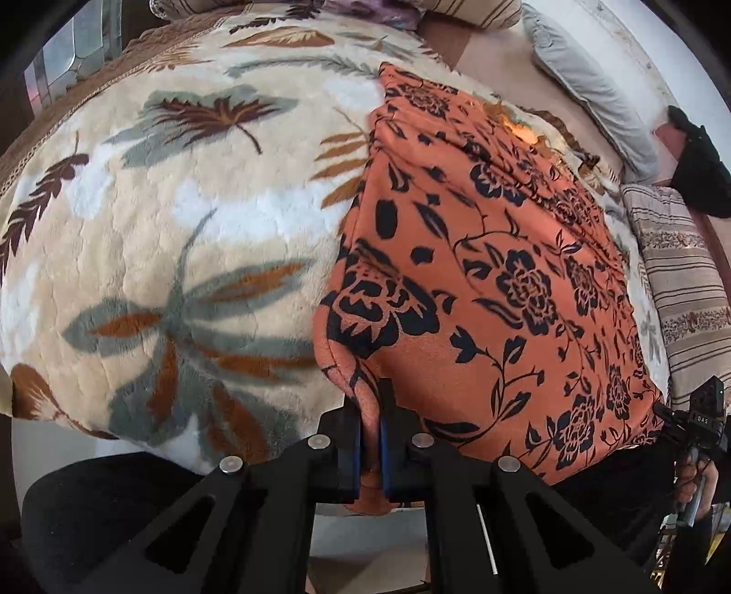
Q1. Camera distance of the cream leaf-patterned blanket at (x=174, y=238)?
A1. 0.134 m

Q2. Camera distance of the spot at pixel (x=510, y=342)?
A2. 0.151 m

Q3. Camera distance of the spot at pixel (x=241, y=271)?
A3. 0.141 m

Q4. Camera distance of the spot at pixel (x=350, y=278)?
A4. 0.139 m

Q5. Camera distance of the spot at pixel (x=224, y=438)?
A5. 0.120 m

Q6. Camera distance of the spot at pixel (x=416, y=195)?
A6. 0.180 m

